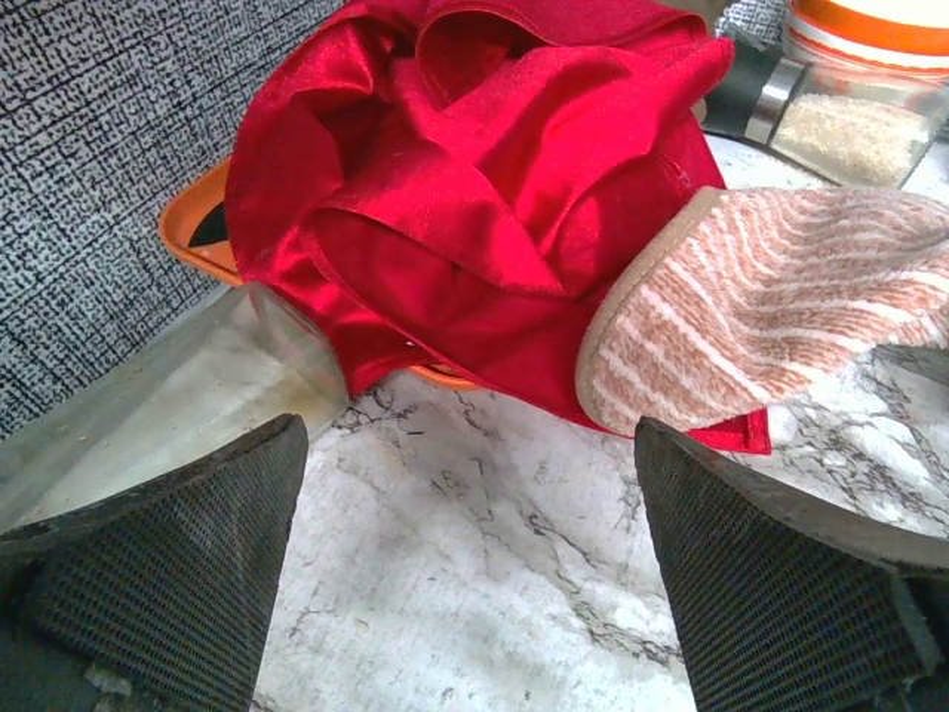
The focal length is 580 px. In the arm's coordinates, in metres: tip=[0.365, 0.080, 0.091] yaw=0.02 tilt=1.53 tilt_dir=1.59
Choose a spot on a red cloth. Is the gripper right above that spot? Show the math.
Red cloth: pixel (452, 169)
Spot straight below the gripper: (452, 546)
Gap right in the image ≈ -0.002 m
Gap up in the image ≈ 0.124 m
Image right, in the arm's axes = (cos(yaw), sin(yaw)) = (cos(0.02), sin(0.02)) = (1.000, 0.020)
Image up, in the arm's axes = (-sin(yaw), cos(yaw)) = (-0.020, 1.000)
Move = gap right * image right + gap up * image up = -0.002 * (1.000, 0.020) + 0.124 * (-0.020, 1.000) = (-0.004, 0.124) m
Target = tip + move = (0.365, 0.080) + (-0.004, 0.124) = (0.361, 0.204) m
Length of the move = sqrt((-0.004)^2 + 0.124^2) = 0.124 m
Lined up (within 0.02 m)? 0.124 >= 0.02, so no
